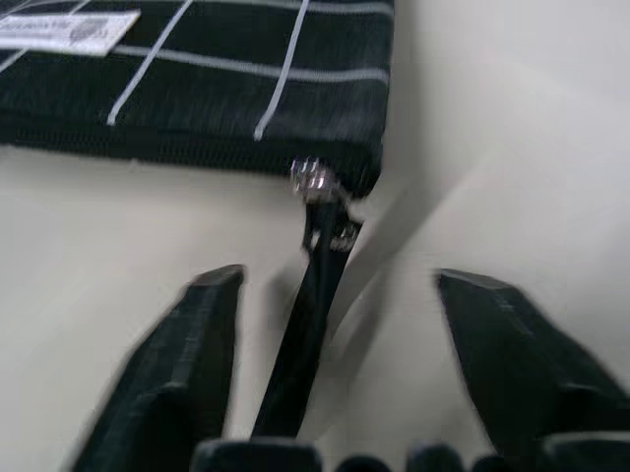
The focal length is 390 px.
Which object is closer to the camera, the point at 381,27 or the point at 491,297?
the point at 491,297

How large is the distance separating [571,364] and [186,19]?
15.3 cm

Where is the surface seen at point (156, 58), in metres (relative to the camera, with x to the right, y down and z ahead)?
(-0.050, -0.058, 0.126)

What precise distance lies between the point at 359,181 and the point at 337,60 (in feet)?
0.165

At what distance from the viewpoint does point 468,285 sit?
3.32 inches

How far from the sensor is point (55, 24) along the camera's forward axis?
13.9cm

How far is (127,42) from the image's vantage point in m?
0.131

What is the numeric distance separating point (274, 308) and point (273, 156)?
0.141ft

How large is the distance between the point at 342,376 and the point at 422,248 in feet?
0.149

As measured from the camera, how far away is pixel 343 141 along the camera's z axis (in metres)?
0.102

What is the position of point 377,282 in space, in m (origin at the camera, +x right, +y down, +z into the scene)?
(0.020, 0.014, 0.115)

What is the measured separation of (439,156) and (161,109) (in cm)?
9.3

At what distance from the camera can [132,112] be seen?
11.3 centimetres

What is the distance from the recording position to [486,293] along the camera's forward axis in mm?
77

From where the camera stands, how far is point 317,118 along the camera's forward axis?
0.108m

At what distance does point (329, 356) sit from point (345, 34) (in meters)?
0.108

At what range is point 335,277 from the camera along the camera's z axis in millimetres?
98

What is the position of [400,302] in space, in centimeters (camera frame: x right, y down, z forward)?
(2.6, 1.9, 11.2)

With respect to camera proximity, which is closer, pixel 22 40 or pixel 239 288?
pixel 239 288

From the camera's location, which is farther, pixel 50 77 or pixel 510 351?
pixel 50 77

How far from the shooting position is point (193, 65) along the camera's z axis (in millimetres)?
125
